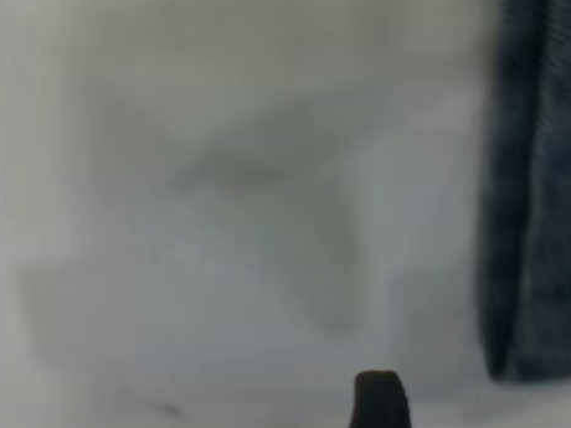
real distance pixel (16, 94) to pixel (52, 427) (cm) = 5.8
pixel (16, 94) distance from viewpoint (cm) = 11.1
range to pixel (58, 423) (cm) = 13.2
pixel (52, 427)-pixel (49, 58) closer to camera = pixel (49, 58)
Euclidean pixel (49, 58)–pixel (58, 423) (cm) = 6.3
